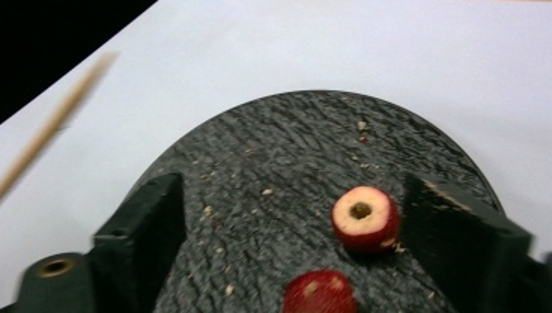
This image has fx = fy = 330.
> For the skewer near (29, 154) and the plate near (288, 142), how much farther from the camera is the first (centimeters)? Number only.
11.9
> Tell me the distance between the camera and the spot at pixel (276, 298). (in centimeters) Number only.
15.8
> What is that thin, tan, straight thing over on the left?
A wooden stick, like a skewer
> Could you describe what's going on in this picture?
A dark, round, textured plate sits on a white surface with two small red objects and some pale crumbs on it. Black gripper fingers reach in from both sides, one of them close to a red piece with a hole in its pale top. A thin wooden stick shows at the left edge.
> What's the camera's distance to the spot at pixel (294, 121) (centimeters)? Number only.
21.5
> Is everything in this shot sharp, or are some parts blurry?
Some parts are blurry, like the stick
